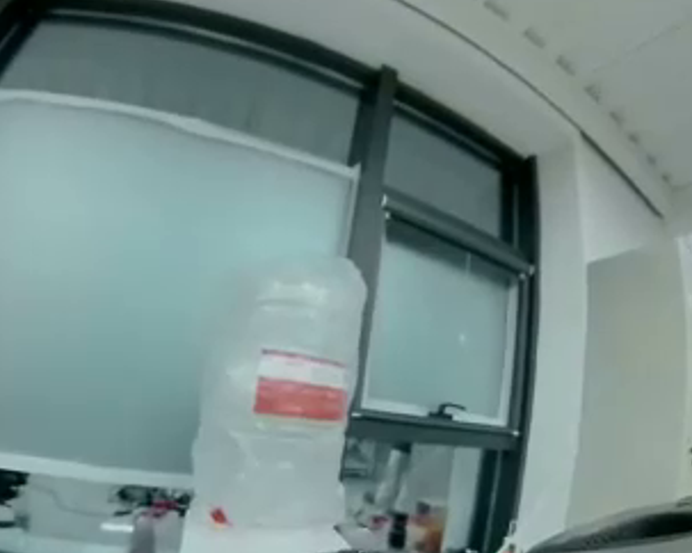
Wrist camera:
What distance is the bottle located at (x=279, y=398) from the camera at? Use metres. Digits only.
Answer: 0.47
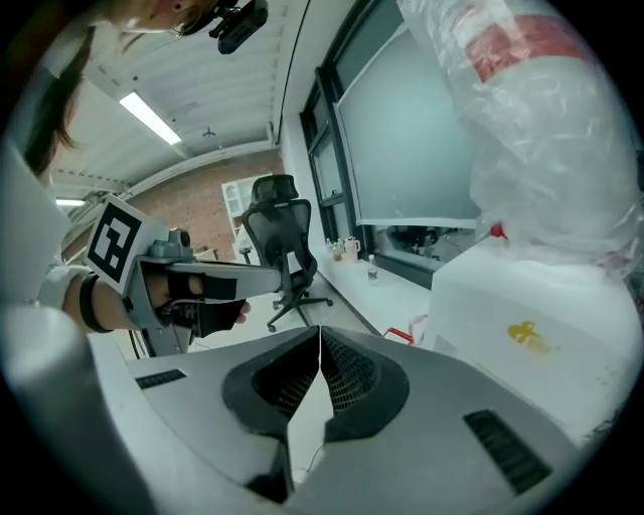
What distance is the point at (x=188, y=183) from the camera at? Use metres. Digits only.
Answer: 2.34
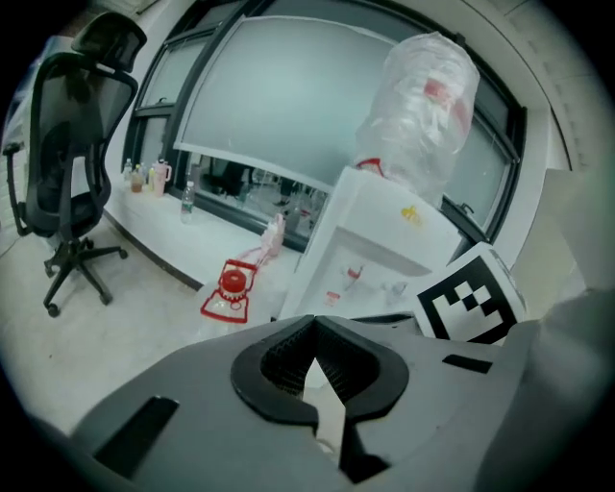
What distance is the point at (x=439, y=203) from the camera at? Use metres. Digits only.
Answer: 0.29
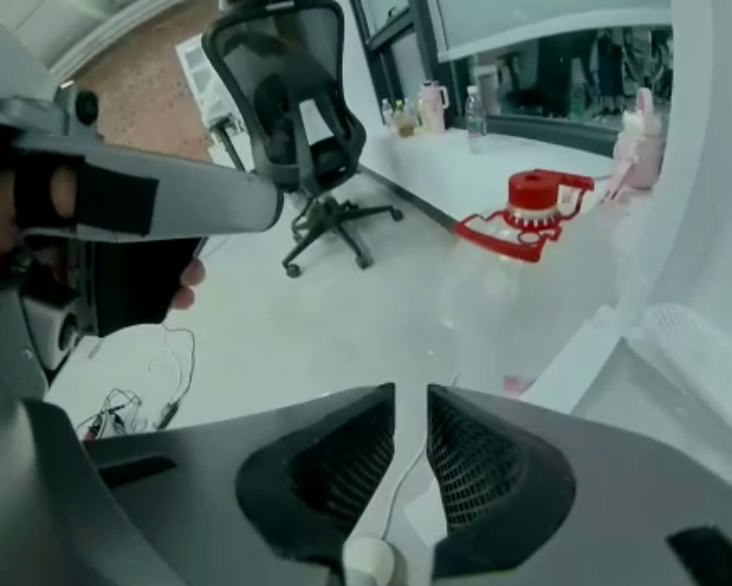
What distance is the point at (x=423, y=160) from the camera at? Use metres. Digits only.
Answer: 1.03
